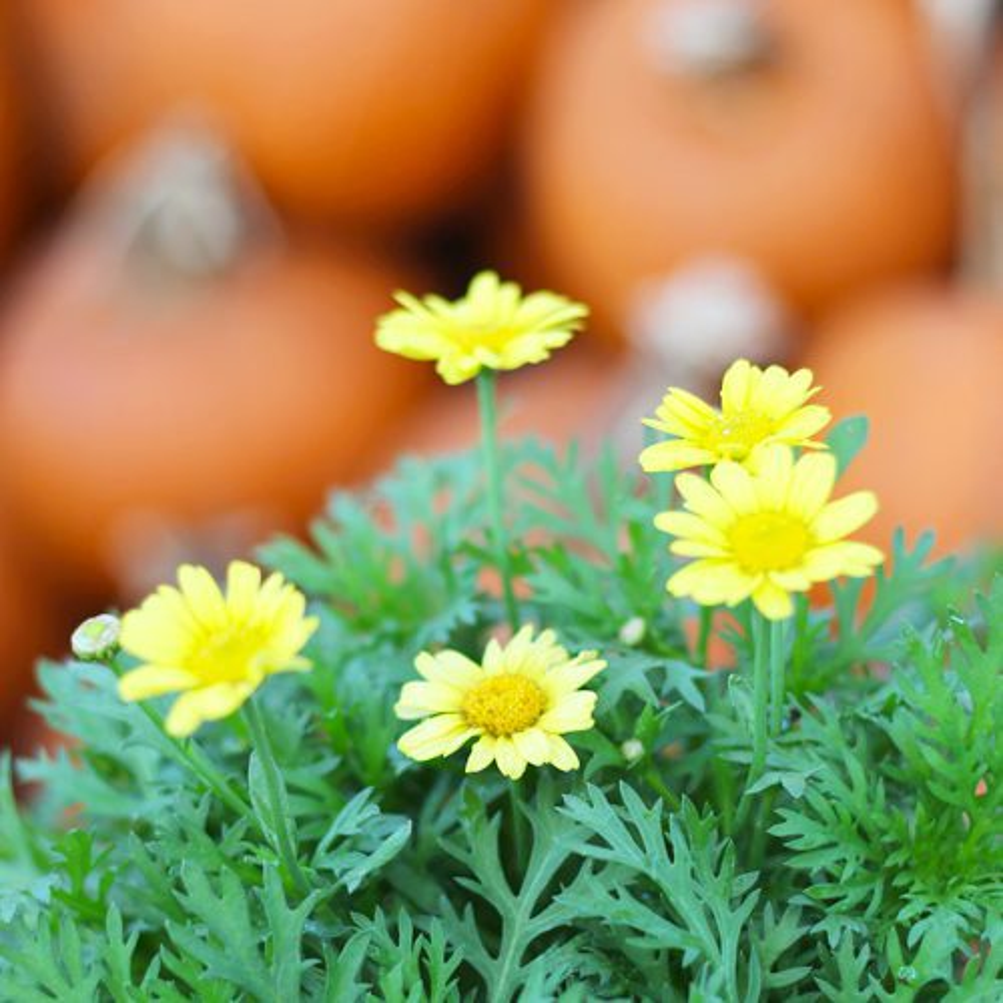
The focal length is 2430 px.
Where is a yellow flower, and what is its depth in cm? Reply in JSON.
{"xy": [767, 532], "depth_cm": 39.7}
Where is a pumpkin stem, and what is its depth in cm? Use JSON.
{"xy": [185, 207], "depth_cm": 107.8}
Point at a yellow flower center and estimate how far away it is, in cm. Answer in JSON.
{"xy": [504, 705], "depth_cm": 42.4}
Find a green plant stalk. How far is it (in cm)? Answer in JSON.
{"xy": [496, 488], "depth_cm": 49.2}
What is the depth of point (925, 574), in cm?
51.3
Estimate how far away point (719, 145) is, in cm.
103.8
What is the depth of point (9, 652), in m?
1.150
